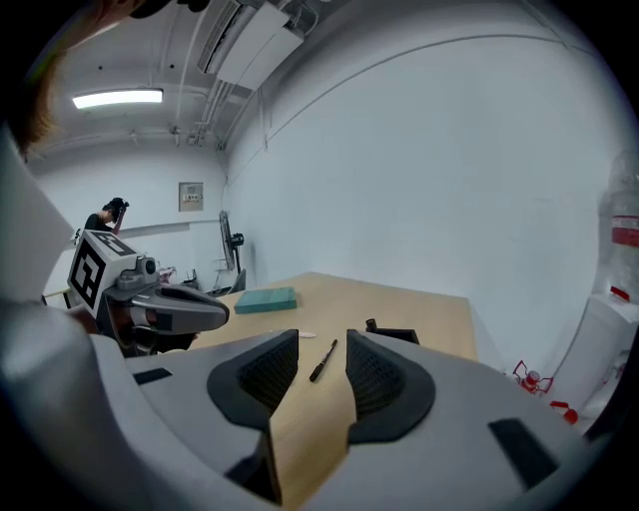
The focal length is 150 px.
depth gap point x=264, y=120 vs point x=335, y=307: 0.8 m
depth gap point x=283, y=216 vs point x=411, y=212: 0.7 m
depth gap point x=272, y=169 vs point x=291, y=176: 0.2 m
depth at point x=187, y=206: 2.1 m
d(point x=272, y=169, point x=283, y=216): 0.5 m
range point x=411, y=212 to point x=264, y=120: 1.9 m
